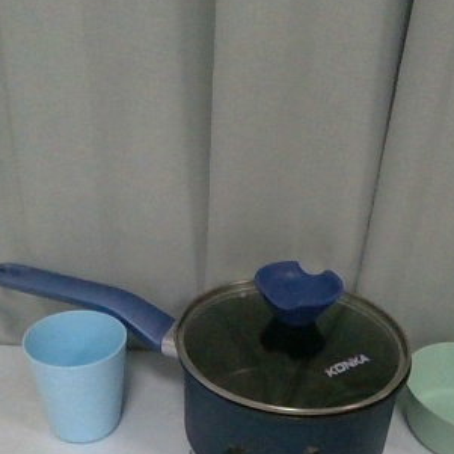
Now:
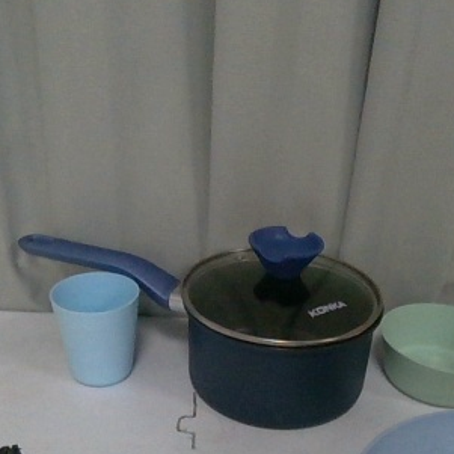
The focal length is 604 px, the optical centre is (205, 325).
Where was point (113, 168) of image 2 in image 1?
[96, 190]
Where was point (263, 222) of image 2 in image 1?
[270, 252]
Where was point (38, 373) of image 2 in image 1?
[12, 425]
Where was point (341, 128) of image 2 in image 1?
[364, 146]
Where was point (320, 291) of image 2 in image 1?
[337, 338]
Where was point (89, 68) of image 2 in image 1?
[65, 75]
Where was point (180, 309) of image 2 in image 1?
[174, 356]
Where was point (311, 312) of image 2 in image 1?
[328, 371]
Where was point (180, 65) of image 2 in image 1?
[173, 72]
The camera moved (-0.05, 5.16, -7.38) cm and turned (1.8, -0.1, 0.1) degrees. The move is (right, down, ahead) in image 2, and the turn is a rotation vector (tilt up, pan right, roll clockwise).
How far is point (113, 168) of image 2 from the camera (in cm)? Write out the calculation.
Same point in image 1: (96, 190)
Lens distortion: small
Without the rotation = (96, 190) rotated by (-1.8, 0.1, -0.1) degrees = (98, 210)
Shift in y = 210 - 168 = 42 px
Pixels from centre = 210 - 325 = -115 px
Depth = (focal length * move down - pixels from centre * move ahead) / shift = (604 * 5.16 - (-115) * (-7.38)) / 42 = (3116.64 - 848.7) / 42 = 2267.94 / 42 = 54.0 cm
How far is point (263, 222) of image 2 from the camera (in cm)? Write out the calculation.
Same point in image 1: (270, 252)
Lens distortion: small
Without the rotation = (270, 252) rotated by (-1.8, 0.1, -0.1) degrees = (271, 271)
Shift in y = 271 - 222 = 49 px
Pixels from centre = 271 - 325 = -54 px
Depth = (focal length * move down - pixels from centre * move ahead) / shift = (604 * 5.16 - (-54) * (-7.38)) / 49 = (3116.64 - 398.52) / 49 = 2718.12 / 49 = 55.5 cm
